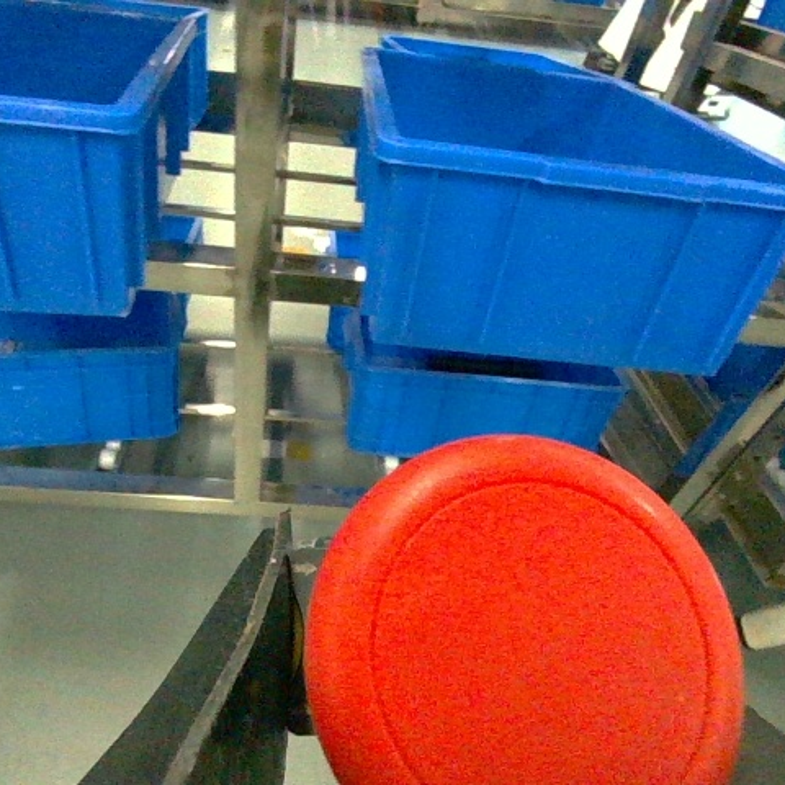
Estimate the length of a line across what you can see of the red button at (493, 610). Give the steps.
True span ≈ 4.1 cm
Endpoints: (309, 610), (731, 610)
Span in the image = 731 - 309 = 422 px
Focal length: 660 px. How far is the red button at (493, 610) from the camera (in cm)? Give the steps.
Depth = focal length × true span / span in the image = 660 × 4.1 / 422 = 6.4 cm
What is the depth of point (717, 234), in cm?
51.2
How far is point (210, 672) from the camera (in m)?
0.066
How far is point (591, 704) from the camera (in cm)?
6.1
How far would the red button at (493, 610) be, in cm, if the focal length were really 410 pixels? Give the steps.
Depth = focal length × true span / span in the image = 410 × 4.1 / 422 = 4.0 cm
